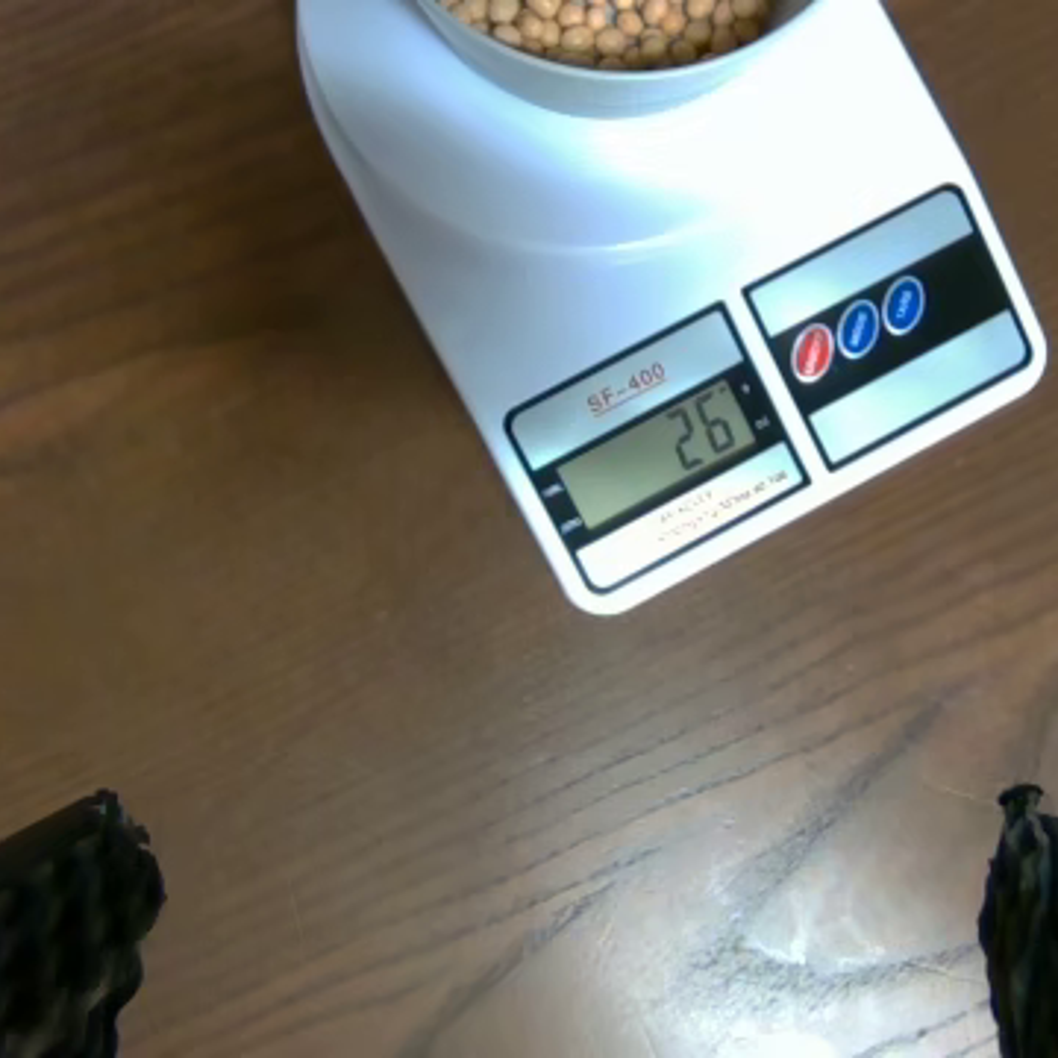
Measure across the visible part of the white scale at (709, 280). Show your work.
Real size ≈ 15.2 cm
Edge pixels: (423, 328), (913, 65)
Apparent size = √((913 - 423)² + (328 - 65)²) = 556 px
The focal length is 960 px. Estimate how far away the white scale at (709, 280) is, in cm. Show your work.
Distance from the camera = focal length · real size / apparent size = 960 · 15.2 / 556 = 26.2 cm
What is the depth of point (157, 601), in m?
0.27
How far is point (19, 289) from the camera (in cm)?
26.8
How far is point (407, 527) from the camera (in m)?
0.27
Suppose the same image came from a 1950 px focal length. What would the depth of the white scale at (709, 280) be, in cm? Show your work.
Distance from the camera = focal length · real size / apparent size = 1950 · 15.2 / 556 = 53.3 cm
